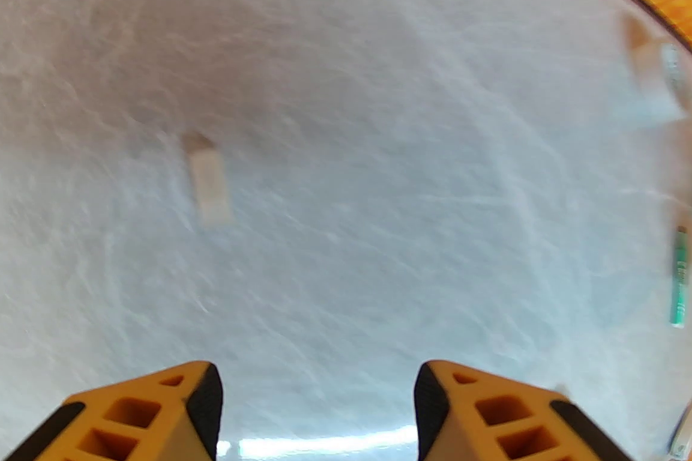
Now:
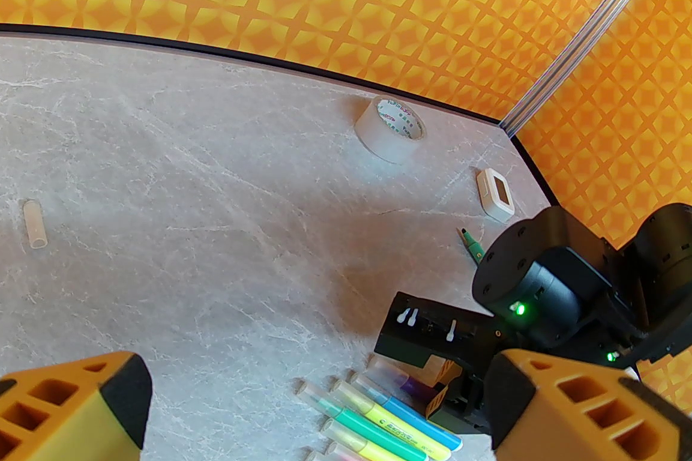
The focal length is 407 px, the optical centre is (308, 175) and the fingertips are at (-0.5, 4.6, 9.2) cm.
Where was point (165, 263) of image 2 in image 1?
[409, 253]
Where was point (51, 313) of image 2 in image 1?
[231, 327]
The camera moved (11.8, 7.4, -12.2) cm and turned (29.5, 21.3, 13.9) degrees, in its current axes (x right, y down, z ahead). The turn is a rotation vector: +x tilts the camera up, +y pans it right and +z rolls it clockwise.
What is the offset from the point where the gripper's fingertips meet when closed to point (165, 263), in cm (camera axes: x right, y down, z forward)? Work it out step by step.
Same point in image 1: (409, 253)
Lens distortion: small
Without the rotation = (409, 253) rotated by (-29.5, -21.3, -13.9) degrees = (309, 496)
Parallax in y = 496 − 263 = 233 px
Pixels from centre = 496 − 175 = 321 px
Depth = (focal length × move down − pixels from centre × move ahead) ÷ parallax = (407 × 7.4 − 321 × (-12.2)) ÷ 233 = (3011.8 − (-3916.2)) ÷ 233 = 6928 ÷ 233 = 29.7 cm
Right of the camera ≈ -11.1 cm
Down from the camera ≈ 6.9 cm
Offset = (right, down, depth) − fingertips = (-11.1, 6.9, 29.7) − (-0.5, 4.6, 9.2) = (-10.6, 2.3, 20.5) cm
Between the fingers? no
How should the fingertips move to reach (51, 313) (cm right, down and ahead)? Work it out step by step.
Same point in image 1: (231, 327)
Lens distortion: small
Without the rotation = (231, 327) rotated by (-29.5, -21.3, -13.9) degrees = (67, 791)
Parallax in y = 791 − 313 = 478 px
Pixels from centre = 791 − 175 = 616 px
Depth = (focal length × move down − pixels from centre × move ahead) ÷ parallax = (407 × 7.4 − 616 × (-12.2)) ÷ 478 = (3011.8 − (-7515.2)) ÷ 478 = 10527 ÷ 478 = 22.0 cm
Right of the camera ≈ -17.6 cm
Down from the camera ≈ 9.5 cm
Offset = (right, down, depth) − fingertips = (-17.6, 9.5, 22.0) − (-0.5, 4.6, 9.2) = (-17.1, 4.9, 12.8) cm
Between the fingers? no
